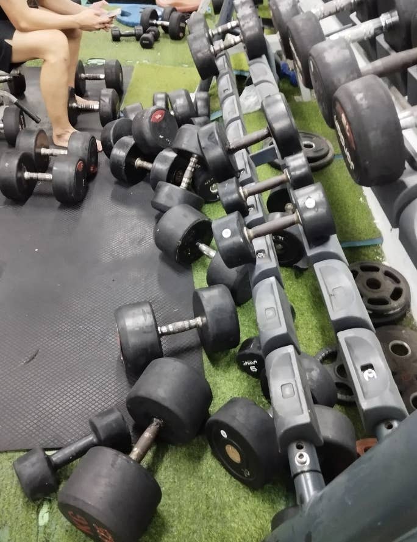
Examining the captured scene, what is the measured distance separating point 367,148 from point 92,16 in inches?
69.8

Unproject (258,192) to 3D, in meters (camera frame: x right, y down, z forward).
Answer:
(0.16, -0.25, 1.41)

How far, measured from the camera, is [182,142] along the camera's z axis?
1.83 metres

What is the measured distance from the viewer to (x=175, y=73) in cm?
282

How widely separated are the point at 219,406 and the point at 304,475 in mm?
450

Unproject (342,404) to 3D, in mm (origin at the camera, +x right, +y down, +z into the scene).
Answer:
(374, 372, 1260)

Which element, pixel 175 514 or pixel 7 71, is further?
pixel 7 71

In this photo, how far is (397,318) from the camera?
1.39m

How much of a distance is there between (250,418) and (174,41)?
2982 millimetres

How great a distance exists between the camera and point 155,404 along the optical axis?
109 centimetres

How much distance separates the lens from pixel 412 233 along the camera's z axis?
2.68 ft

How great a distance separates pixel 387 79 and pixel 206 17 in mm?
2370

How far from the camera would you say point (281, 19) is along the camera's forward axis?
5.27ft

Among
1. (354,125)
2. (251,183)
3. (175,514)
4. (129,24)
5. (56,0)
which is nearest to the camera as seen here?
(354,125)

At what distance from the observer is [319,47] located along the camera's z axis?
108cm

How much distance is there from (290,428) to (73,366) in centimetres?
76

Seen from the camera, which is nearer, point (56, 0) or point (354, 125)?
point (354, 125)

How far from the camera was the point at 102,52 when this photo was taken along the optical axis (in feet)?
10.3

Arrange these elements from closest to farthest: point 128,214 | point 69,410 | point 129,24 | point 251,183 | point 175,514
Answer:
point 175,514
point 69,410
point 251,183
point 128,214
point 129,24

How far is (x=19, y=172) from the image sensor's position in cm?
191

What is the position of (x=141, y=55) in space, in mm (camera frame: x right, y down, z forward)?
(-458, -1469, 3080)

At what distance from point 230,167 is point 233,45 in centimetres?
76
